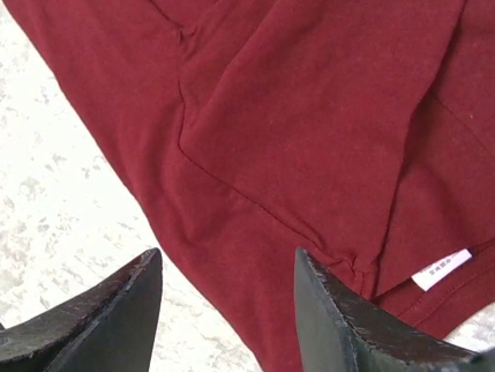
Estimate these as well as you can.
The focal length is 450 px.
Moving the maroon t-shirt near (375, 101) away from the photo's centre by pulling: which side is the puller on, right or left? Right
If this photo were rotated 180 degrees, would the maroon t-shirt near (375, 101) end up left of centre? Yes
